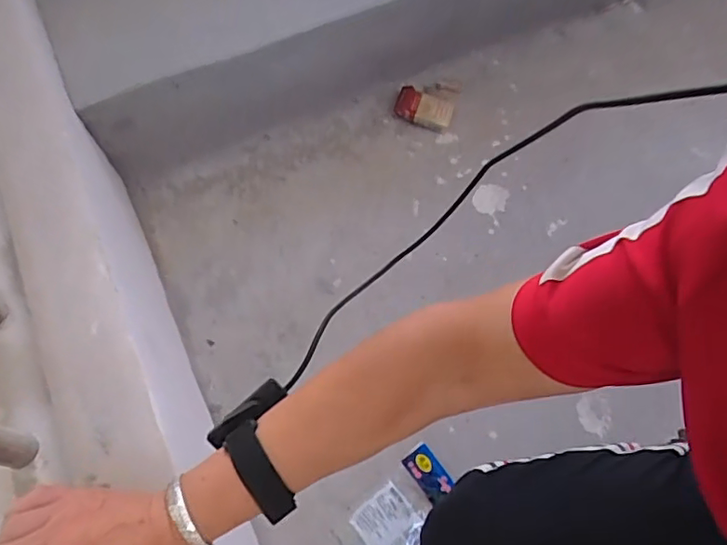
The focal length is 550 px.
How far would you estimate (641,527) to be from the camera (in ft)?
1.528

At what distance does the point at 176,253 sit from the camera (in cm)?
83.8

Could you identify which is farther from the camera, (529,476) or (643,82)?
(643,82)

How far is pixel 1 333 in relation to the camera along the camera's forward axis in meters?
0.456

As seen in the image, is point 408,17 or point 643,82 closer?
point 408,17

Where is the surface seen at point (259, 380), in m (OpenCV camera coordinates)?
(-0.145, 0.151, 0.765)

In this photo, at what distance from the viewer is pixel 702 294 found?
0.234 meters

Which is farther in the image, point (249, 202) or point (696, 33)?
point (696, 33)

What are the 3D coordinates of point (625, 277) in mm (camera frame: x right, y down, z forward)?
(133, 3, 281)

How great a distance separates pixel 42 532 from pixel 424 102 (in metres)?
0.805

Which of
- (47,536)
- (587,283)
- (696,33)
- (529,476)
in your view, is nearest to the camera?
(587,283)

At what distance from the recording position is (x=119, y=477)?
47.2 cm

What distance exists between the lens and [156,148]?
2.903 ft

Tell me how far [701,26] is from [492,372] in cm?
117.1

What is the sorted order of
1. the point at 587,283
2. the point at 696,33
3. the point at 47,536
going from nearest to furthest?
the point at 587,283, the point at 47,536, the point at 696,33

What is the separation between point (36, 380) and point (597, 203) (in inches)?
32.58

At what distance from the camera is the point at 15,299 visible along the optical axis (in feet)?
1.579

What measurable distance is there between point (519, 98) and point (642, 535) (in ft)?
2.530

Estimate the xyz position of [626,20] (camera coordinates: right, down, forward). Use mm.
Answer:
(505, -484, 1060)

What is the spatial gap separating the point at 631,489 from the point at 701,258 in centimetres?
32.5

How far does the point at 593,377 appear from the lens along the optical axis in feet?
0.999

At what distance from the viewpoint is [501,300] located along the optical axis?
13.85 inches

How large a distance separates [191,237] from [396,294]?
1.067ft
